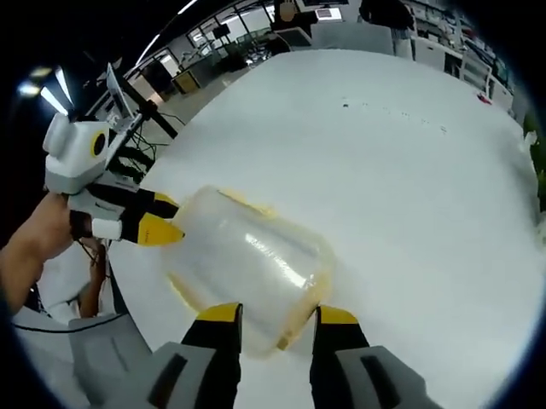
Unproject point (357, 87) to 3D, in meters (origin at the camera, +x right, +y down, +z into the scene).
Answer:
(0.189, -0.298, 0.295)

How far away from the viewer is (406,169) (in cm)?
18.8

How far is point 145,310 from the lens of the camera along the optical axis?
0.782ft

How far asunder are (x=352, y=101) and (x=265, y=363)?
0.443 metres

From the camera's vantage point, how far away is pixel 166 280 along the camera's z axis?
0.809ft

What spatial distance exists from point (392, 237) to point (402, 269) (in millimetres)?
38

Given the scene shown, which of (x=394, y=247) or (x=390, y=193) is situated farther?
(x=390, y=193)

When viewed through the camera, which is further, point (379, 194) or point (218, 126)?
point (218, 126)

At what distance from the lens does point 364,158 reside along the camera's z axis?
0.712 feet

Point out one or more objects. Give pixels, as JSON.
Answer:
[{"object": "container", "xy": [256, 260]}]

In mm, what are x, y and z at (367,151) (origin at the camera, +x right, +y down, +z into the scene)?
(132, -96, 220)

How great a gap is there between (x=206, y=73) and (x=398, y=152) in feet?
15.489

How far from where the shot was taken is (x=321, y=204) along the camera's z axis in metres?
0.212

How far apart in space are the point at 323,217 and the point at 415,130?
229 mm

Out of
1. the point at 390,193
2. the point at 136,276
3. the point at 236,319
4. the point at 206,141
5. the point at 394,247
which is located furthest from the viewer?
the point at 206,141

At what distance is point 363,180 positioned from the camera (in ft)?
0.674

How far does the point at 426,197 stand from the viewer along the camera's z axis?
0.538 ft

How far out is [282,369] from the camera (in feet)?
0.473
